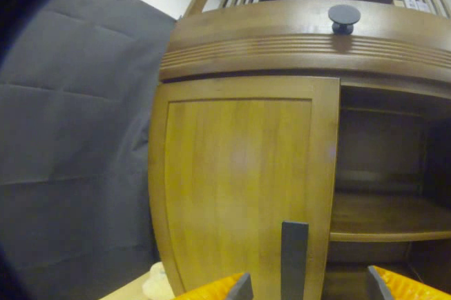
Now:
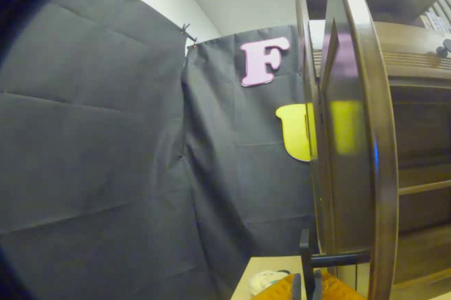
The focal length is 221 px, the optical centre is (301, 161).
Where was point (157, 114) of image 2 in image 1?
[133, 101]
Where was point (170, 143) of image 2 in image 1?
[140, 128]
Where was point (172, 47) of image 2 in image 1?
[159, 38]
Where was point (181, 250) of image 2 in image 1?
[132, 225]
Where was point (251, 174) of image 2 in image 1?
hidden
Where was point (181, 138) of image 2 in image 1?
hidden
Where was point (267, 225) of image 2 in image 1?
hidden
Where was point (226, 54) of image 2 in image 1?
hidden
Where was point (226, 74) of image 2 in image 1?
hidden
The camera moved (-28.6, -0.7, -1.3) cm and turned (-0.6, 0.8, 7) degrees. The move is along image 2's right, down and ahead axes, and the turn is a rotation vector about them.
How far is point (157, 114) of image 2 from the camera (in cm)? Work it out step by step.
Same point in image 1: (133, 101)
Lens distortion: too large to triangulate
Depth by eye ≈ 98.4 cm
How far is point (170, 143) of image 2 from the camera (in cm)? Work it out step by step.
Same point in image 1: (140, 128)
Lens distortion: too large to triangulate
Depth by eye ≈ 105.9 cm
